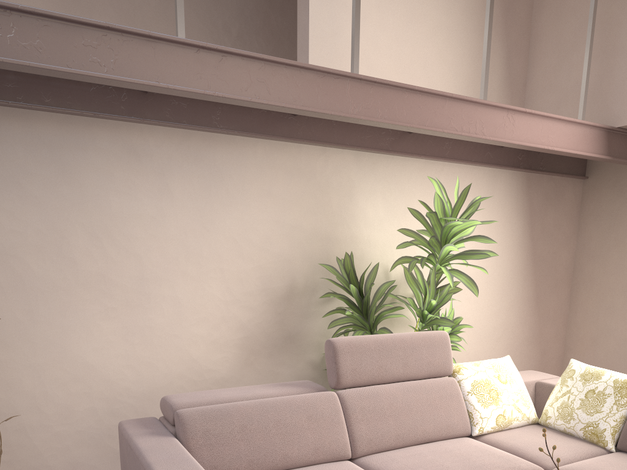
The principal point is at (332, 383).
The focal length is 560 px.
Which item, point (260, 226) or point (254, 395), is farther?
point (260, 226)

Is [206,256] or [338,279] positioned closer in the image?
[206,256]

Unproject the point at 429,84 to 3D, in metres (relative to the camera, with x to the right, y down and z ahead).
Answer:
(0.69, -2.11, 3.92)

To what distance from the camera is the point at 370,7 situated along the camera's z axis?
3580mm

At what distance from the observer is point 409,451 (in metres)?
2.80

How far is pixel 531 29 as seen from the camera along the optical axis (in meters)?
4.26

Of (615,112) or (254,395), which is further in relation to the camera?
(615,112)

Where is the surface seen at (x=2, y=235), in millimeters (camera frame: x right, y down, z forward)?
(-1643, -736, 2762)

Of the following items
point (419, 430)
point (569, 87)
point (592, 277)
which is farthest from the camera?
point (592, 277)

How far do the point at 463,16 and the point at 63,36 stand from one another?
2.95 meters

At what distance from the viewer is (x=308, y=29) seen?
3416 millimetres

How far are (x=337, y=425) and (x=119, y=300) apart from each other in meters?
1.44

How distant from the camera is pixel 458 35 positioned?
3.95 m

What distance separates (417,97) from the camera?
117 inches

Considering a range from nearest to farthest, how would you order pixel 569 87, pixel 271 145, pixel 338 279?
pixel 271 145 → pixel 338 279 → pixel 569 87

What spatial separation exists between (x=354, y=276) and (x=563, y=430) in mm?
1504

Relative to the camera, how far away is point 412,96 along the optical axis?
2954mm

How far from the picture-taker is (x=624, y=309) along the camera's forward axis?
4.54m

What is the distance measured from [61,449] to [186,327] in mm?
975

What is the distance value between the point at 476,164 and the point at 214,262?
213cm

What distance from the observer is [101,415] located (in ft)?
10.4

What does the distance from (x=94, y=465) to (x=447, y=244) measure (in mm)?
2405

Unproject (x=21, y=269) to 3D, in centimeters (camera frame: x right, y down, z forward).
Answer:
(-159, -58, 283)
